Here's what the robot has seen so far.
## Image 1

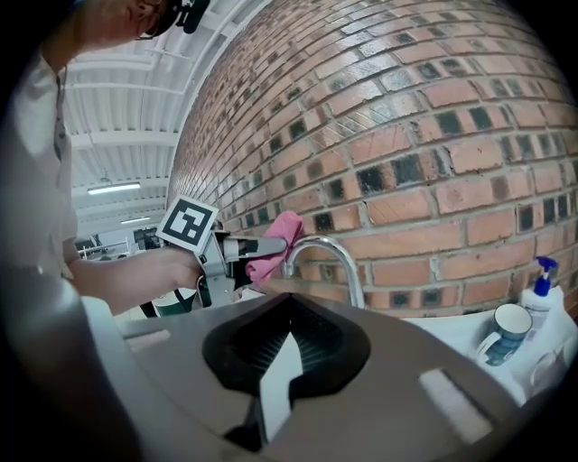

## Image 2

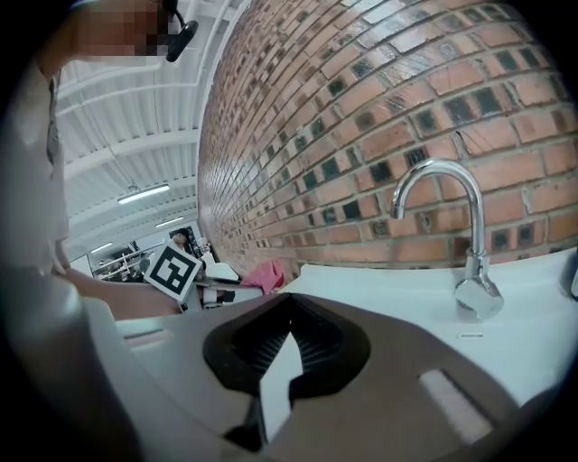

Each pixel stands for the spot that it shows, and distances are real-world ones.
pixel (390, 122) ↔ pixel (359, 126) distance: 6.9 centimeters
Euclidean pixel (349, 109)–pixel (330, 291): 50.2 centimeters
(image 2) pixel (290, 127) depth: 38.5 centimeters
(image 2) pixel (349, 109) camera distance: 24.0 centimeters
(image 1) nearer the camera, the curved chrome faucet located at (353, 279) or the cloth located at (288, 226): The curved chrome faucet
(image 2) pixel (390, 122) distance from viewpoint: 19.4 centimeters
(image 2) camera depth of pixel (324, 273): 45.1 centimeters
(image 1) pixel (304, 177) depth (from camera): 31.0 centimeters
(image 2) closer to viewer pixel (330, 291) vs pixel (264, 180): Pixel (330, 291)
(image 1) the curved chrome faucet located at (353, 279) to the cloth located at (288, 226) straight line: 14.1 centimeters
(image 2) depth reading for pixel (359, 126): 24.3 centimeters
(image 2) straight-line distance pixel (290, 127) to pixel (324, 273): 50.5 centimeters
